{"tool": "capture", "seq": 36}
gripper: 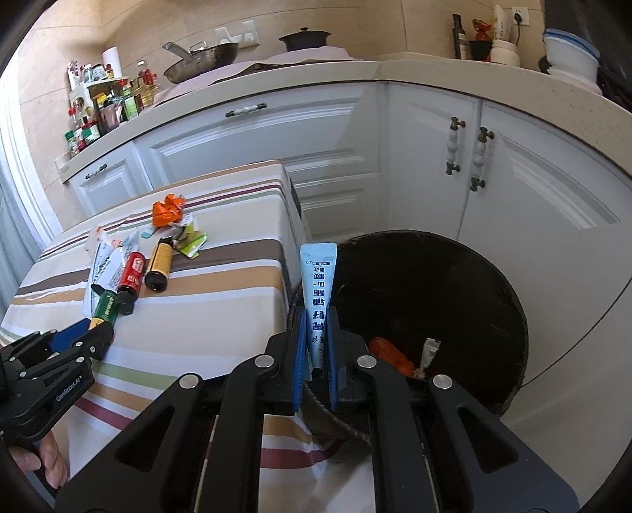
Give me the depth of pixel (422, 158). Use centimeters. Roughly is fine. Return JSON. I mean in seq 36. {"value_cm": 54}
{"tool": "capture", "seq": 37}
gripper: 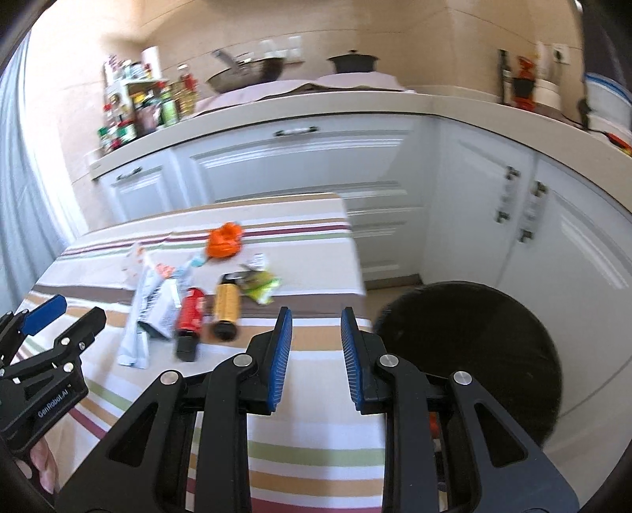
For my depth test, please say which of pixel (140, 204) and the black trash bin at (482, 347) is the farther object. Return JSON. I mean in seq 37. {"value": "pixel (140, 204)"}
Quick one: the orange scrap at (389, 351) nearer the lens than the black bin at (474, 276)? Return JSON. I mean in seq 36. {"value": false}
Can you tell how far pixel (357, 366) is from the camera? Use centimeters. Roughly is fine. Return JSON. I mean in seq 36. {"value_cm": 8}
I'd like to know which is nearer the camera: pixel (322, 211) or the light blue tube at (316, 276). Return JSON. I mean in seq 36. {"value": "light blue tube at (316, 276)"}
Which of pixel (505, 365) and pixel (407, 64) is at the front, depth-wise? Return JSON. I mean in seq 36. {"value": "pixel (505, 365)"}
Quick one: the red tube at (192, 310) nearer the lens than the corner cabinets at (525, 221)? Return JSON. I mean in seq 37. {"value": true}
